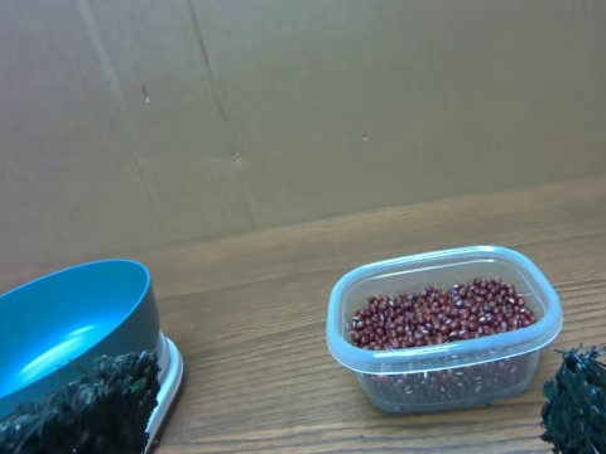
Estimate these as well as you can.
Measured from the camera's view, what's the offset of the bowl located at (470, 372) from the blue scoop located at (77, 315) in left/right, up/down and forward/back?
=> Right 33.7 cm, down 1.0 cm, back 11.9 cm.
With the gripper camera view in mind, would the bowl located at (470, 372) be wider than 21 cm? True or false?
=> False.
